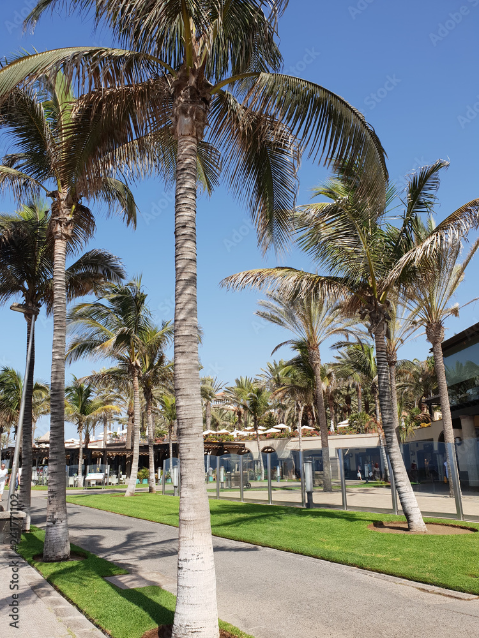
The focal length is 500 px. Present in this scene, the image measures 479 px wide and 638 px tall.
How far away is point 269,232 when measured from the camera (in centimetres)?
902

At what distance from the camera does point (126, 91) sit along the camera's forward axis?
24.3 feet

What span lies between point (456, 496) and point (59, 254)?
11.9m

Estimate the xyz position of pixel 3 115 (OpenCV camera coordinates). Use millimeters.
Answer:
(-5208, -4503, 11055)

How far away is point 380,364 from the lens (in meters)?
13.0

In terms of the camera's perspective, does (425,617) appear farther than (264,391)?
No

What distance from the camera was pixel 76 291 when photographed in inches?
631

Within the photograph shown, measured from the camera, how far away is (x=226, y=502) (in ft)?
72.5

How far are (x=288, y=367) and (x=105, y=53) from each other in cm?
2726

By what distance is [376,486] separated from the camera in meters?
16.8

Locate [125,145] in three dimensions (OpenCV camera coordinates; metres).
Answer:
(-2.11, -3.21, 9.27)

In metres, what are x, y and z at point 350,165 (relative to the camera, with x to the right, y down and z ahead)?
(1.75, -2.43, 7.92)

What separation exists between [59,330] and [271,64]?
6855mm

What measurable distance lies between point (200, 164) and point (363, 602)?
8.14 meters

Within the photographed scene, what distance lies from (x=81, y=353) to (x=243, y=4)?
72.2ft

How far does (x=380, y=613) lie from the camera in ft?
20.4

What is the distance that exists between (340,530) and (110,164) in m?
10.0

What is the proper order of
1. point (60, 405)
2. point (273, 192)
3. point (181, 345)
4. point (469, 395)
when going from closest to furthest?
1. point (181, 345)
2. point (273, 192)
3. point (60, 405)
4. point (469, 395)

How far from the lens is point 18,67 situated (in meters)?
6.53

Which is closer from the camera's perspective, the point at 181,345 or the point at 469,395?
the point at 181,345

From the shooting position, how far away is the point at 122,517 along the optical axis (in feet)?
58.9

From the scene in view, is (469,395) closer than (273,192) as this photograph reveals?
No

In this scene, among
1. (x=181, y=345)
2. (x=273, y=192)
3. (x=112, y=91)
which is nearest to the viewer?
(x=181, y=345)
